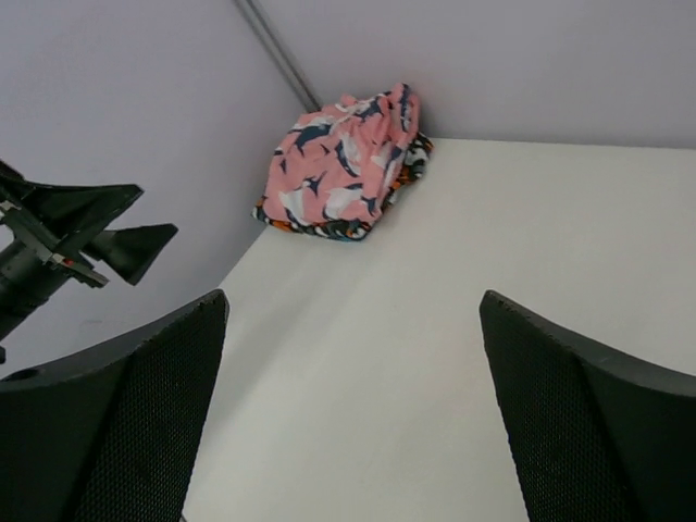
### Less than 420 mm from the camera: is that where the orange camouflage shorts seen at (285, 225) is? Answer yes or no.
No.

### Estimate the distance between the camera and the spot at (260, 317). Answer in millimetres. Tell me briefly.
727 mm or so.

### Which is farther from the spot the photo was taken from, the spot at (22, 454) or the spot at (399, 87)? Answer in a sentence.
My answer is the spot at (399, 87).

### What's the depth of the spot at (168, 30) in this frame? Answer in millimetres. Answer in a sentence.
It's about 714 mm away.

